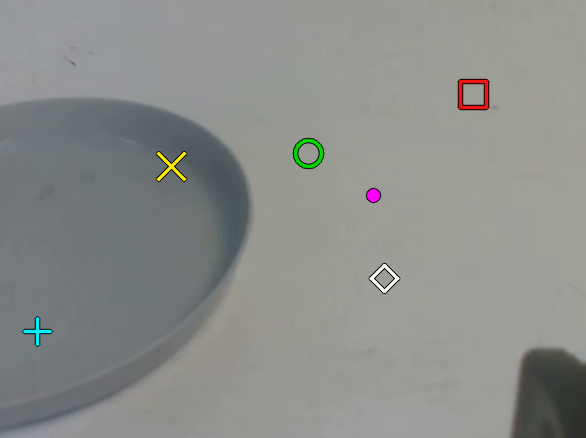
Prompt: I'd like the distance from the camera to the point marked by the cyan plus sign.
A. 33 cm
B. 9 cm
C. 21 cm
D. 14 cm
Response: A

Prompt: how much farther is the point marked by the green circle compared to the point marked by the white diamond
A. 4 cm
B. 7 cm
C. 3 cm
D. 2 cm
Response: B

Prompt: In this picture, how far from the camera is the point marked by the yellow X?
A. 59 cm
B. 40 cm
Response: B

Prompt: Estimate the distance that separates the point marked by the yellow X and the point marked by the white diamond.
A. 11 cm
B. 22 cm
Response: A

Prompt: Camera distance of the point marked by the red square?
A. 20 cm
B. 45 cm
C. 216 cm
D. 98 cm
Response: B

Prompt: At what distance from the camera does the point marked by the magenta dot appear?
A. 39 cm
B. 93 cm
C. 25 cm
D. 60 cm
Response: A

